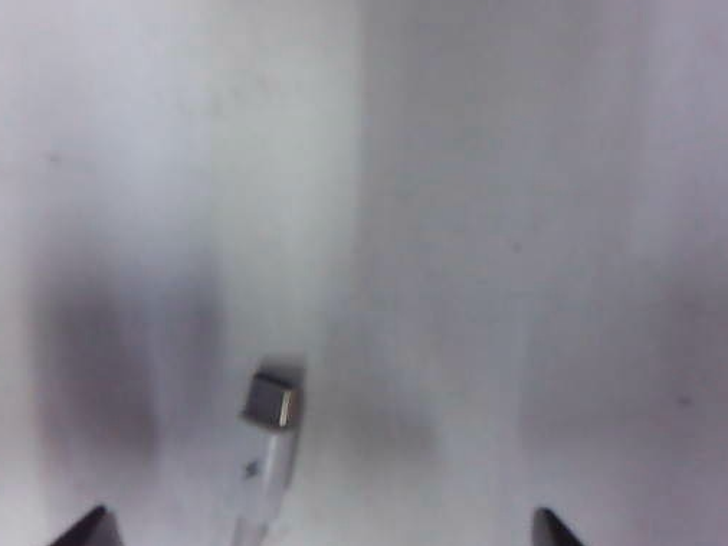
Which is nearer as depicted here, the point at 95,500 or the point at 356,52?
the point at 356,52

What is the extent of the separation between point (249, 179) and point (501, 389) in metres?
0.06

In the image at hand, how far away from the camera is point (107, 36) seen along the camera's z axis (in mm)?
107

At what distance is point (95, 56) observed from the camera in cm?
10.8

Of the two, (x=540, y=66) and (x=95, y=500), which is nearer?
(x=540, y=66)

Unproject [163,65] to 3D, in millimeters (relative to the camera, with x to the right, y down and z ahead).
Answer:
(-33, -34, 108)

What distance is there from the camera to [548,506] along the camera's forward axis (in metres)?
0.13

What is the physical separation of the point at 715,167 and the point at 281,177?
7.4 cm

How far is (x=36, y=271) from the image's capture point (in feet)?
0.38

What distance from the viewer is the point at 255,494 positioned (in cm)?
12.7

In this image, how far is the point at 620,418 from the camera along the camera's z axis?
12.1 centimetres

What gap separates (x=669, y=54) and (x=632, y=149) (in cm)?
1.6

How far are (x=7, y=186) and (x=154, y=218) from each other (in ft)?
0.08

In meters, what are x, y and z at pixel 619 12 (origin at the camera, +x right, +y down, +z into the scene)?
(0.041, -0.042, 0.104)

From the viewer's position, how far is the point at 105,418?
0.406ft

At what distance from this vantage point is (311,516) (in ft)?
0.42

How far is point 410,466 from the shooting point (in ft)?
0.41

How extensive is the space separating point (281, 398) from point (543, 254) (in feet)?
0.17

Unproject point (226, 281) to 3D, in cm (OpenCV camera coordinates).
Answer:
(-2.4, 0.1, 11.6)

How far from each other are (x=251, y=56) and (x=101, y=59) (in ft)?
0.08
